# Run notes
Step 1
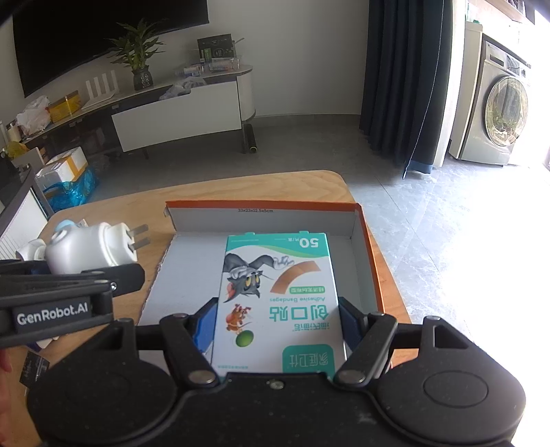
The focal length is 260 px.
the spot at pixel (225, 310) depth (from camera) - 12.5 centimetres
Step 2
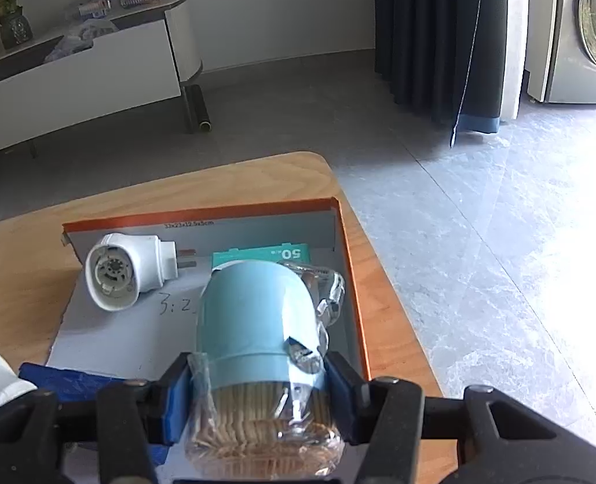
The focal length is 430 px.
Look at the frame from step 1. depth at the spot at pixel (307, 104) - 143.7 centimetres
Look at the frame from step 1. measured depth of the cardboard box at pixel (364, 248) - 22.6 centimetres
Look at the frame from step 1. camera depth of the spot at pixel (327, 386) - 5.4 centimetres
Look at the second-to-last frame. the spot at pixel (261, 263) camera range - 14.4 centimetres
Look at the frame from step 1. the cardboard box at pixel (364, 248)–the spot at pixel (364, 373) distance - 18.1 centimetres
